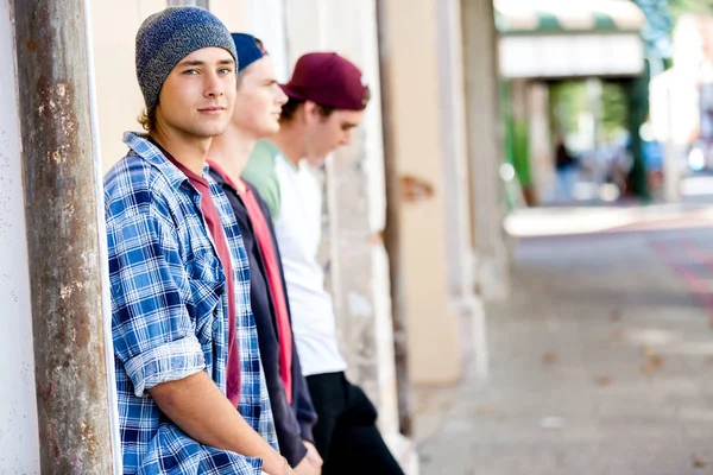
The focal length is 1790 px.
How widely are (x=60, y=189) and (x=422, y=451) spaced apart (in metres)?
6.82

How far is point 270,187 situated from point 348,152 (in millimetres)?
2907

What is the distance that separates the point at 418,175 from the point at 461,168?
1.32 m

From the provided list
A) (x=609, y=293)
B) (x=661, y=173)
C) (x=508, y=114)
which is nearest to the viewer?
(x=609, y=293)

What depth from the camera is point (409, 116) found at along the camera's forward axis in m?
12.5

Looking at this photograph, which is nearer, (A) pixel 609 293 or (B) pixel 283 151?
(B) pixel 283 151

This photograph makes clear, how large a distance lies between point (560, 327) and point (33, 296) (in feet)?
43.3

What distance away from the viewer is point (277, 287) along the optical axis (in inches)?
171

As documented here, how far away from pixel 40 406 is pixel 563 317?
46.0 ft

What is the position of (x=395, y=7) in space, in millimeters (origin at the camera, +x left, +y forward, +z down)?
(-271, 12582, -1613)

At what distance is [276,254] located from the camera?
4471mm

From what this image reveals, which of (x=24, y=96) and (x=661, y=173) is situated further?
(x=661, y=173)

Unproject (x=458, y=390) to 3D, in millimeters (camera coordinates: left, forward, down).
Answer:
(-694, 12247, 1043)

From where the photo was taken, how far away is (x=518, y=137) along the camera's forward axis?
135 feet

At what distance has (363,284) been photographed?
8132 mm

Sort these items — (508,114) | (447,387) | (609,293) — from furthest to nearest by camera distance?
(508,114)
(609,293)
(447,387)

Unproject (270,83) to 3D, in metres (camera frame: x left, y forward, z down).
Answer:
(0.23, 4.77, -0.41)

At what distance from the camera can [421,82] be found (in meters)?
12.5

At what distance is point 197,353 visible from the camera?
11.5ft

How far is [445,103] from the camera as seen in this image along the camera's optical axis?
44.3 ft

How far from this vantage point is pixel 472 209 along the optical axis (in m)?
18.7

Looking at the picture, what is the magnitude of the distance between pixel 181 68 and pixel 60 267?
79 centimetres

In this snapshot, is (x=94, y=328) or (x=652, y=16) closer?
(x=94, y=328)
